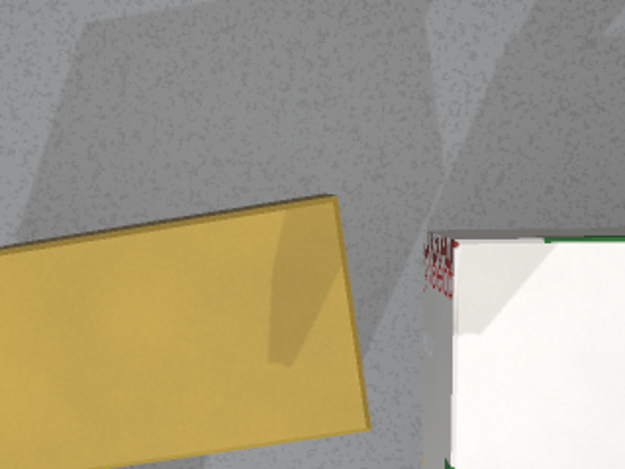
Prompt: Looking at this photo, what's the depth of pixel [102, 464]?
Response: 149 mm

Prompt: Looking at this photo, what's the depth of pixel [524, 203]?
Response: 189 mm

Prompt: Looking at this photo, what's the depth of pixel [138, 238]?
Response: 147 mm

